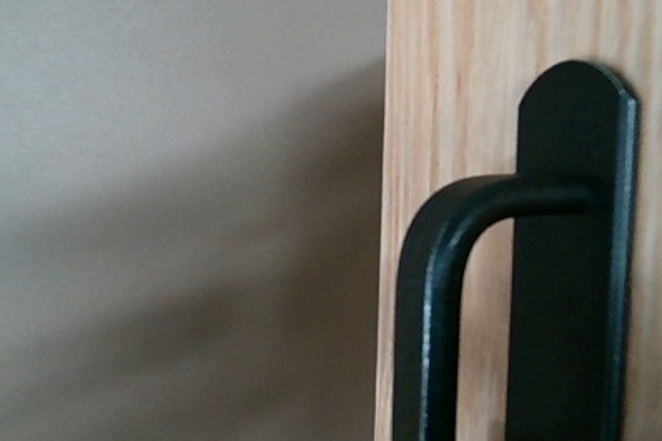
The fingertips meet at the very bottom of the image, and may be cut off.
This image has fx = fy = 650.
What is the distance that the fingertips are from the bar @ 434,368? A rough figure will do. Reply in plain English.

The distance from the fingertips to the bar @ 434,368 is 74 mm.

